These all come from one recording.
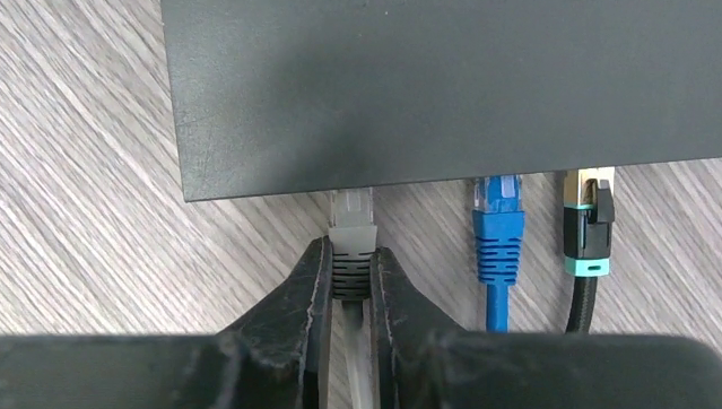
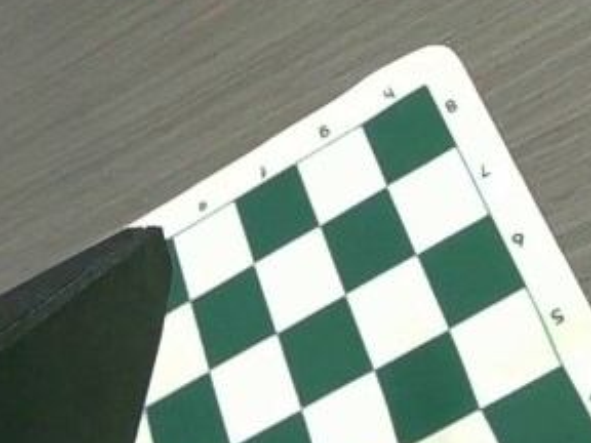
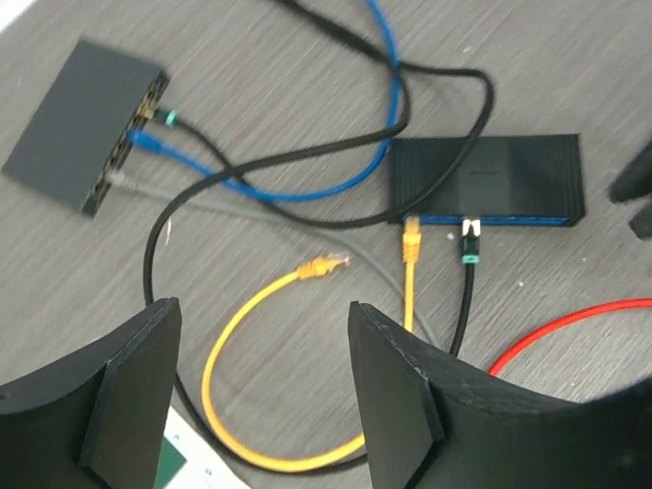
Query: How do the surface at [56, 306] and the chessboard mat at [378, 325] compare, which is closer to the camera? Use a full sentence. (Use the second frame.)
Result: From the camera's viewpoint, the closer of the surface at [56, 306] and the chessboard mat at [378, 325] is the surface at [56, 306].
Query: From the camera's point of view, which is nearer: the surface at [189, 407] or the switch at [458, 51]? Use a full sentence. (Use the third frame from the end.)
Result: When the surface at [189, 407] and the switch at [458, 51] are compared by distance to the camera, the closer is the surface at [189, 407].
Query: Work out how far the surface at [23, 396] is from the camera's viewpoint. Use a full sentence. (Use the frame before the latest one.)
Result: The camera sees the surface at [23, 396] at a depth of 10.3 cm.
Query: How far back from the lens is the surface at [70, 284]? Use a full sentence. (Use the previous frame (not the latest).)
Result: The camera depth at the surface at [70, 284] is 11.9 cm.
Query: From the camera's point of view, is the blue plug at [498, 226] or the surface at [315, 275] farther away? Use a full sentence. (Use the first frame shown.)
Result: Of the surface at [315, 275] and the blue plug at [498, 226], the one farther from the camera is the blue plug at [498, 226].
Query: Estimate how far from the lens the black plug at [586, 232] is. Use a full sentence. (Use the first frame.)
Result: By my estimate, the black plug at [586, 232] is 14.5 cm from the camera.
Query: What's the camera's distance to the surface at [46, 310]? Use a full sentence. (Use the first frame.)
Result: From the lens, the surface at [46, 310] is about 14.6 cm away.
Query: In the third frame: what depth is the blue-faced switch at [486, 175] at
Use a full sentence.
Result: The distance between the camera and the blue-faced switch at [486, 175] comes out to 37.5 cm.
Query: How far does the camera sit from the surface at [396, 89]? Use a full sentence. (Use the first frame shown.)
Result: The distance from the camera to the surface at [396, 89] is 12.4 cm.
